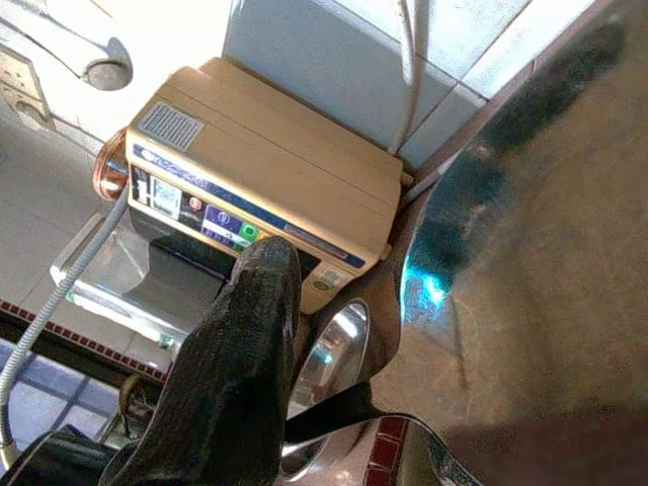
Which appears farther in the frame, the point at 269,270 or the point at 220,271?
the point at 220,271

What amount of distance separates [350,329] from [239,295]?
32.4 cm

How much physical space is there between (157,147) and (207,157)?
0.150 ft

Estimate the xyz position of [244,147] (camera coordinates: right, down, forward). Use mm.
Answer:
(-78, -88, 399)

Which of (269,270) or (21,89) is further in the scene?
(21,89)

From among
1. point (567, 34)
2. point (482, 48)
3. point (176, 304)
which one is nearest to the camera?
point (567, 34)

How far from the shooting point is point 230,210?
0.410 meters

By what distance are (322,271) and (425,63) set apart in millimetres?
236

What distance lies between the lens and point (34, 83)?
663mm

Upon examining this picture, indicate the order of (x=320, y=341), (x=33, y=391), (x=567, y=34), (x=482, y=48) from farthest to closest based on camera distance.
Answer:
(x=33, y=391) > (x=320, y=341) > (x=482, y=48) > (x=567, y=34)

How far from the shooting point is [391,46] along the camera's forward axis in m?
0.389

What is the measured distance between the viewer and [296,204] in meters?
0.390

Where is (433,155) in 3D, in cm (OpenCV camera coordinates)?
(12.8, -9.3, 46.4)

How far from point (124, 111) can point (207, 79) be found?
0.310m

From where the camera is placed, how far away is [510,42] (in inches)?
13.51

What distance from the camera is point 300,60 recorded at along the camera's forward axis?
0.441 m

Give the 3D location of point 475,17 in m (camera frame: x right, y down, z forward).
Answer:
(0.129, -0.185, 0.339)

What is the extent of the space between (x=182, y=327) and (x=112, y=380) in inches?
20.10

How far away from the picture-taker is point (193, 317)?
554 millimetres

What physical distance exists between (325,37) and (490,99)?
177mm

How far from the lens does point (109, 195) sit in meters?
0.559

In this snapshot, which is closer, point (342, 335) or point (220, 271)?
point (342, 335)

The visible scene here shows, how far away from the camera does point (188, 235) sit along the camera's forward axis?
19.30 inches
